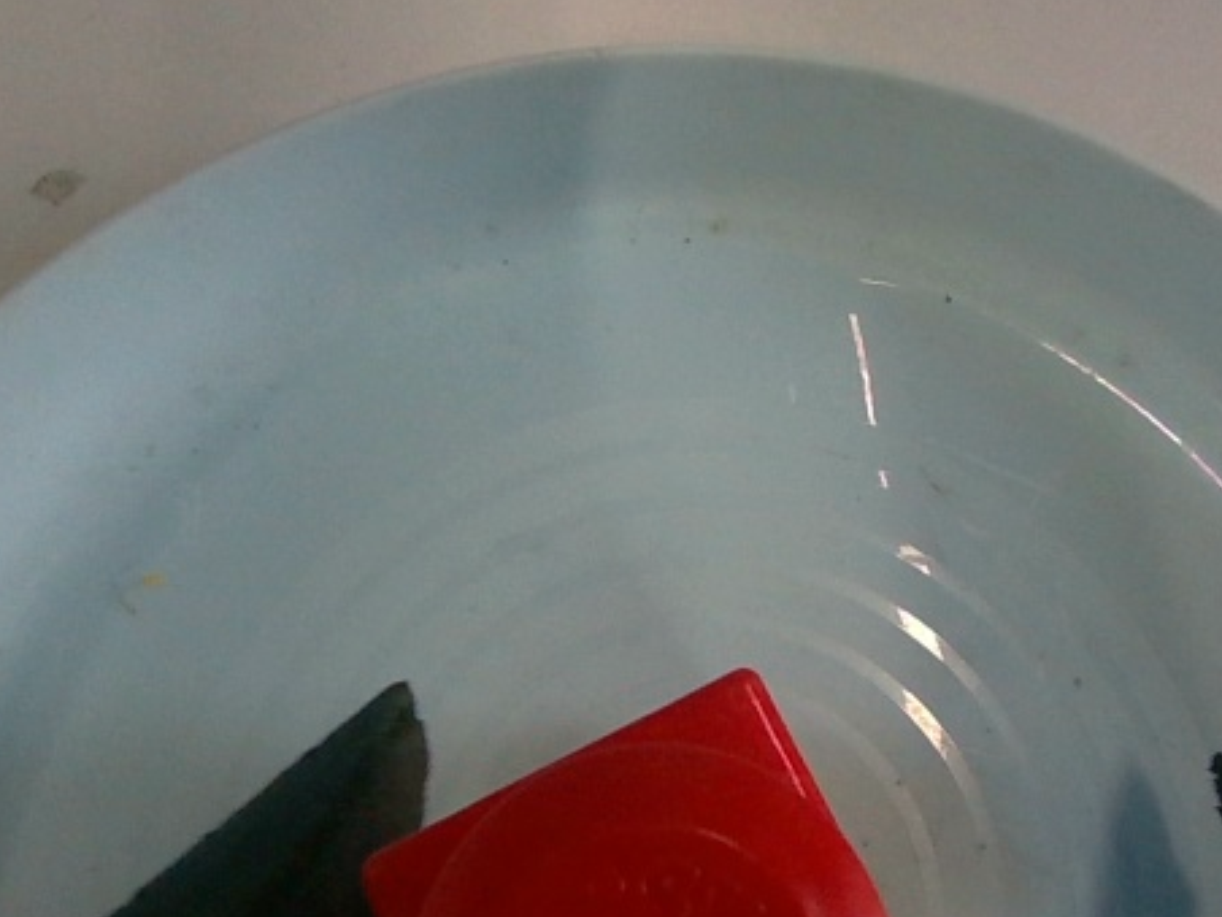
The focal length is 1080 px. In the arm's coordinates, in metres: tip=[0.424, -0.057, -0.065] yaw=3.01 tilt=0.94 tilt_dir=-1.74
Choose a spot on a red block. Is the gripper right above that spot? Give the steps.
Red block: at (655, 902)
Spot straight below the gripper: (801, 745)
Error right in the image ≈ -0.014 m
Error up in the image ≈ -0.018 m
Image right, in the arm's axes = (cos(yaw), sin(yaw)) = (cos(3.01), sin(3.01)) = (-0.991, 0.131)
Image up, in the arm's axes = (-sin(yaw), cos(yaw)) = (-0.131, -0.991)
Move = error right · image right + error up · image up = -0.014 · (-0.991, 0.131) + (-0.018) · (-0.131, -0.991) = (0.016, 0.016) m
New position = tip + move = (0.424, -0.057) + (0.016, 0.016) = (0.440, -0.041) m
Length of the move = √(0.016² + 0.016²) = 0.023 m
Lined up (within 0.02 m)? 0.023 ≥ 0.02, so no
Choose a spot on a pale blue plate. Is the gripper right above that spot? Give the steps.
Pale blue plate: at (385, 347)
Spot straight below the gripper: (801, 745)
Error right in the image ≈ -0.048 m
Error up in the image ≈ 0.044 m
Image right, in the arm's axes = (cos(yaw), sin(yaw)) = (cos(3.01), sin(3.01)) = (-0.991, 0.131)
Image up, in the arm's axes = (-sin(yaw), cos(yaw)) = (-0.131, -0.991)
Move = error right · image right + error up · image up = -0.048 · (-0.991, 0.131) + 0.044 · (-0.131, -0.991) = (0.042, -0.050) m
New position = tip + move = (0.424, -0.057) + (0.042, -0.050) = (0.466, -0.107) m
Length of the move = √(0.042² + (-0.050)²) = 0.065 m
Lined up (within 0.02 m)? 0.065 ≥ 0.02, so no
